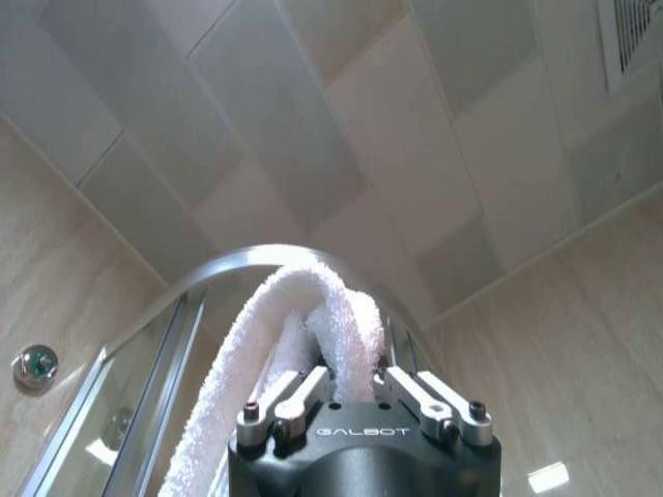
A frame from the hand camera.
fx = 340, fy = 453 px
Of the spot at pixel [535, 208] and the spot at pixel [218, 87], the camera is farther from the spot at pixel [535, 208].
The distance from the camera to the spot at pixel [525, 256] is 1307 millimetres.
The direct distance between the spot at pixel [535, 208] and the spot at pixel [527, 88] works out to 345 millimetres.
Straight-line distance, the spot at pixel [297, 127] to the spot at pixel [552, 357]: 1002 millimetres.
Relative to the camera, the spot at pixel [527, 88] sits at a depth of 1029 millimetres.
